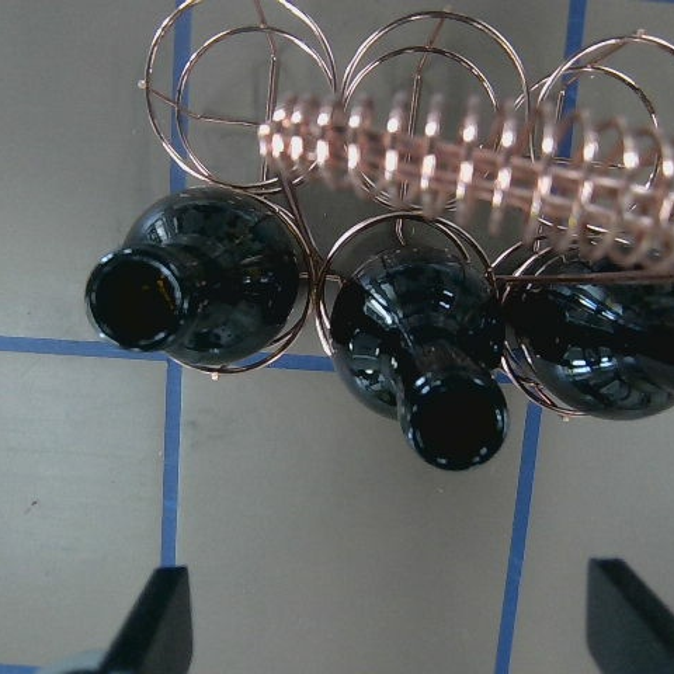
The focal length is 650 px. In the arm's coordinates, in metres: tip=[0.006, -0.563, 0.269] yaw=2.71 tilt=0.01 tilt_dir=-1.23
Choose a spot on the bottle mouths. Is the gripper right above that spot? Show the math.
Bottle mouths: at (452, 423)
Spot straight below the gripper: (358, 382)
Gap right in the image: about 0.020 m
Gap up in the image: about 0.033 m (as if seen from straight overhead; perspective puts the point's pixel below the landing spot)
Image right, in the arm's axes = (cos(yaw), sin(yaw)) = (cos(2.71), sin(2.71)) = (-0.908, 0.418)
Image up, in the arm's axes = (-sin(yaw), cos(yaw)) = (-0.418, -0.908)
Move = gap right * image right + gap up * image up = 0.020 * (-0.908, 0.418) + 0.033 * (-0.418, -0.908) = (-0.032, -0.022) m
New position = tip + move = (0.006, -0.563) + (-0.032, -0.022) = (-0.026, -0.585) m
Length of the move = sqrt((-0.032)^2 + (-0.022)^2) = 0.039 m
Lined up (within 0.02 m)? 0.039 >= 0.02, so no
